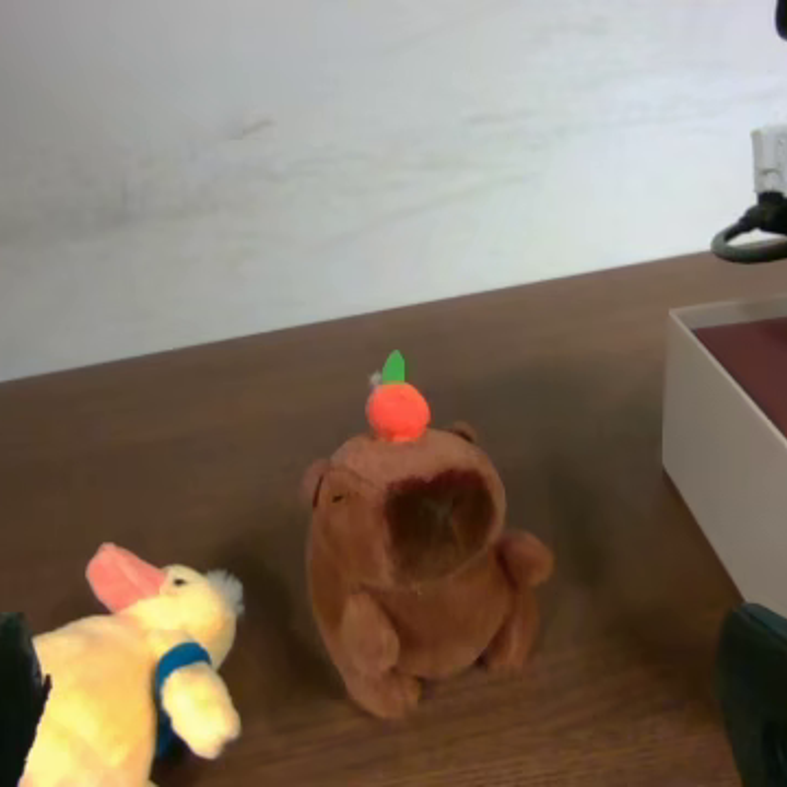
**If the yellow duck plush at (132,659) were moved across to the opposite side of the gripper, which way would it go in the image, right or left?**
Right

**If the gripper pushed the yellow duck plush at (132,659) sideways away from itself, which way would the yellow duck plush at (132,659) slide, right or left, from the camera's view?**
Left

